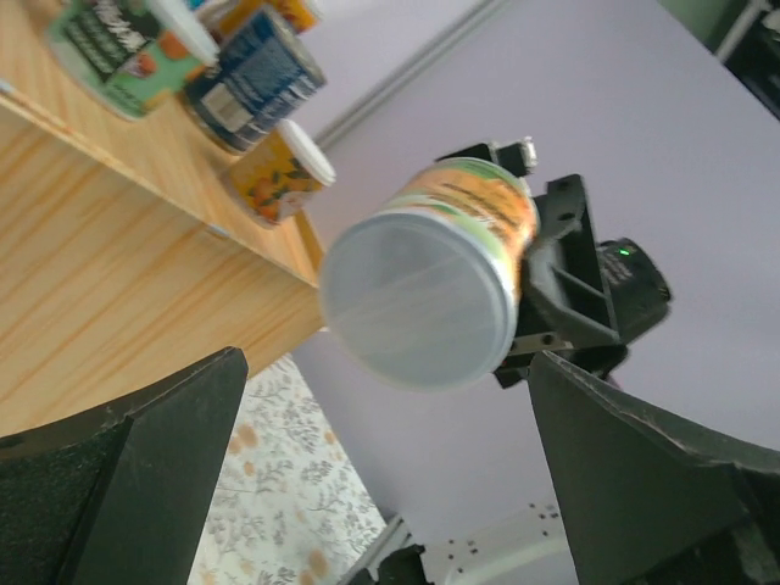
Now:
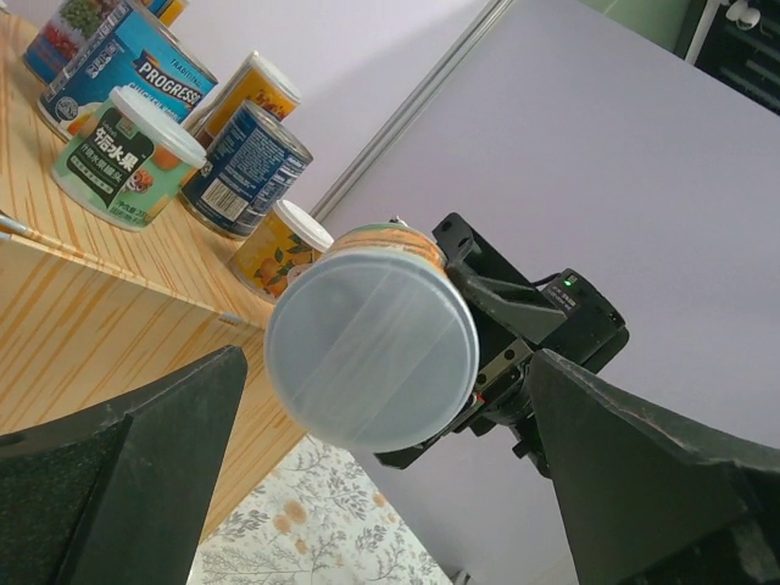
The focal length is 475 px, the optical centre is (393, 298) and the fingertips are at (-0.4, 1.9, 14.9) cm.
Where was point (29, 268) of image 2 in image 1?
[11, 135]
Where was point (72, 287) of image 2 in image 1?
[56, 165]
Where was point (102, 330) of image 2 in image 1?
[84, 218]
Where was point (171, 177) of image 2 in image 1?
[176, 69]
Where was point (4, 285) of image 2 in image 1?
out of view
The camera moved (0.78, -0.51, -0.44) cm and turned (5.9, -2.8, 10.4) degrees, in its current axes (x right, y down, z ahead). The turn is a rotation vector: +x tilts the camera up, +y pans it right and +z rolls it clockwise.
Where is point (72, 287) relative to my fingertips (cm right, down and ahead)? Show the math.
In image 1: (56, 165)
Lens distortion: small
Without the rotation = (56, 165) rotated by (-5.9, 2.8, -10.4) degrees = (82, 277)
Disparity in x = 82 − 72 = 10 px
Pixels from centre = 82 − 393 = -311 px
Depth = (focal length × move right − pixels from centre × move ahead) ÷ disparity = (475 × 0.78 − (-311) × (-0.44)) ÷ 10 = (370.5 − 136.84) ÷ 10 = 233.66 ÷ 10 = 23.4 cm
Right of the camera ≈ -16.1 cm
Down from the camera ≈ -0.6 cm
From the fingertips = (right, down, depth) − fingertips = (-16.1, -0.6, 23.4) − (-0.4, 1.9, 14.9) = (-15.7, -2.5, 8.5) cm
Is that point where the fingertips would close? no
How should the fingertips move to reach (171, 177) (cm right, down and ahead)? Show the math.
In image 1: (176, 69)
Lens distortion: small
Without the rotation = (176, 69) rotated by (-5.9, 2.8, -10.4) degrees = (180, 168)
Disparity in x = 180 − 171 = 9 px, too small to triangulate
Estimated depth ≈ 30.5 cm
Right of the camera ≈ -14.4 cm
Down from the camera ≈ -7.9 cm
From the fingertips = (right, down, depth) − fingertips = (-14.4, -7.9, 30.5) − (-0.4, 1.9, 14.9) = (-14.0, -9.8, 15.6) cm
Is that point where the fingertips would close? no
